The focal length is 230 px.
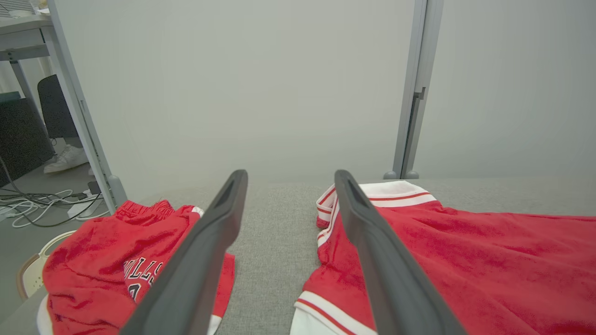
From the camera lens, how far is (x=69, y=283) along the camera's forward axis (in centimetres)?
22.6

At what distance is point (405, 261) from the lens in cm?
6.3

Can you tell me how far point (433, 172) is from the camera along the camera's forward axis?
29.34 inches

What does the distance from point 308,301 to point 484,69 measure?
74.3cm

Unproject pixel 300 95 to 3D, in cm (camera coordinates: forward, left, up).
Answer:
(66.0, -0.8, 19.5)

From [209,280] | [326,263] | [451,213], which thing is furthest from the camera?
[451,213]

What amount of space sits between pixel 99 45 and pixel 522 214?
1.02m

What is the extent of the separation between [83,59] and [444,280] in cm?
97.4

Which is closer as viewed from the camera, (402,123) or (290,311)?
(290,311)

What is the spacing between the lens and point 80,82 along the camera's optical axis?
67.5 centimetres

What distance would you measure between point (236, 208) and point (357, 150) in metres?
0.68

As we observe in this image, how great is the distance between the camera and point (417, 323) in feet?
0.17

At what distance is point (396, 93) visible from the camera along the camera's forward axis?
645mm

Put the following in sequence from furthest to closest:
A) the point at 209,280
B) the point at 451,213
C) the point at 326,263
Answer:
the point at 451,213, the point at 326,263, the point at 209,280

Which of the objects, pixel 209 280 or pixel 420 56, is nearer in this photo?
pixel 209 280

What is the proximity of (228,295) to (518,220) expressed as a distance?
371 millimetres

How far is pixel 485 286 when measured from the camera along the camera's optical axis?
0.682 feet

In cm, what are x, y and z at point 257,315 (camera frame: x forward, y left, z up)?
(21.2, 3.7, -14.4)

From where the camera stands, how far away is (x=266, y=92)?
0.66 m

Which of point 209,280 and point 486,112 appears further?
point 486,112

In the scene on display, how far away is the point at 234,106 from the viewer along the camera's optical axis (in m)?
0.68

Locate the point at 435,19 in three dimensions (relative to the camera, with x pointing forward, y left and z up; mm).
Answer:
(564, -352, 366)

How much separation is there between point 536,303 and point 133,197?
3.491 feet
